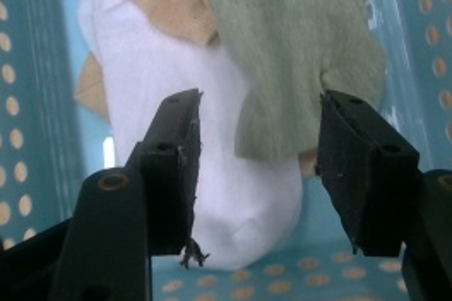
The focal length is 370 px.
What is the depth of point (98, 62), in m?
0.181
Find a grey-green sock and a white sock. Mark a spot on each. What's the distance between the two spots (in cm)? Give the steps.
Grey-green sock: pixel (305, 50), depth ≈ 15.8 cm
White sock: pixel (154, 65), depth ≈ 16.6 cm
Offset across the image ≈ 6.6 cm
Depth offset = 16.6 − 15.8 = 0.8 cm
Straight-line distance = √(offset across the image² + depth offset²) = √(6.6² + 0.8²) = 6.6 cm
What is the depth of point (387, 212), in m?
0.075
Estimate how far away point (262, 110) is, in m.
0.142
